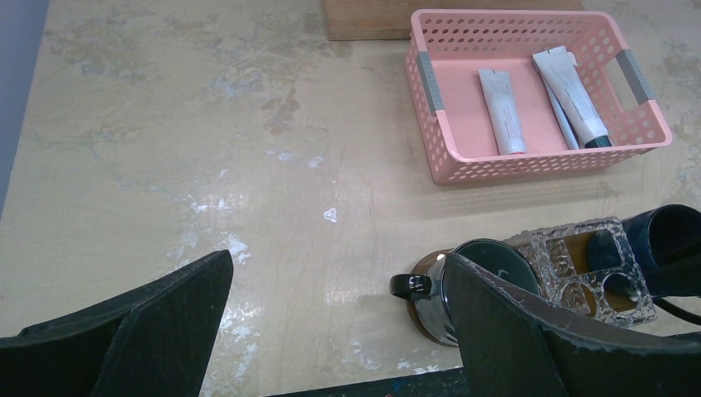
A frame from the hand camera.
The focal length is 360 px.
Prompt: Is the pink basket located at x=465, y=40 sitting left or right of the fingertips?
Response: Right.

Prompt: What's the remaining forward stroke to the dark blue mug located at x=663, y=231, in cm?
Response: About 15.0 cm.

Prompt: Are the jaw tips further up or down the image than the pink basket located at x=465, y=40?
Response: Down.

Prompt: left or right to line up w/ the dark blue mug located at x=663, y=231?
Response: Right.

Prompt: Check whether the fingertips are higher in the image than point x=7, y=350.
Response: Yes.

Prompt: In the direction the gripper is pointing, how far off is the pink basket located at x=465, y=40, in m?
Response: About 0.409 m.

